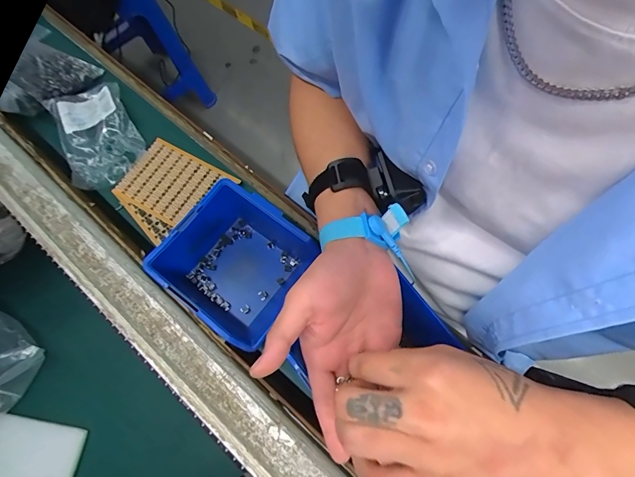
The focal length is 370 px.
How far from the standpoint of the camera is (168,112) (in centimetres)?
48.7

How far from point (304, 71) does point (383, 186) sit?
14.0cm

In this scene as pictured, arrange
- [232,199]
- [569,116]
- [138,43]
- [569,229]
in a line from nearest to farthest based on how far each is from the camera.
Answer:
1. [569,116]
2. [569,229]
3. [232,199]
4. [138,43]

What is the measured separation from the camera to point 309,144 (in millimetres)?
381

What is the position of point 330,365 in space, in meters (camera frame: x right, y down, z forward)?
(0.010, 0.097, 0.285)

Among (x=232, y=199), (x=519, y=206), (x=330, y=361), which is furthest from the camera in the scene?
(x=232, y=199)

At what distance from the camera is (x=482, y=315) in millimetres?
315

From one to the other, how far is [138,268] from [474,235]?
1.030 feet

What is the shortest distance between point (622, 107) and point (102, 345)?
1.639 ft

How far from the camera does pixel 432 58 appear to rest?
0.226m

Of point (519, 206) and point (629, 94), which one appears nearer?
point (629, 94)

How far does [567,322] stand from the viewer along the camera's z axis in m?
0.219

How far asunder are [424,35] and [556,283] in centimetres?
16.8

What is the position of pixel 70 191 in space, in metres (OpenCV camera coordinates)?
(-0.256, -0.049, 0.385)

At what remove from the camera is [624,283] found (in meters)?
0.190

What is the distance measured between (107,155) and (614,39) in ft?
1.563

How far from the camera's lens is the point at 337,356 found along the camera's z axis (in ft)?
0.938

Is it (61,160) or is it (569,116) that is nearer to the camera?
(569,116)

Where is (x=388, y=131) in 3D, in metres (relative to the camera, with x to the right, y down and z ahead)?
(0.058, -0.088, 0.306)

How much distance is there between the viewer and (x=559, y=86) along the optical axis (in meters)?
0.188

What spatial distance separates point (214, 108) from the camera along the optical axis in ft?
4.433

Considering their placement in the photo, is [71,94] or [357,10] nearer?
[357,10]

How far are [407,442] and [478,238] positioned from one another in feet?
0.638
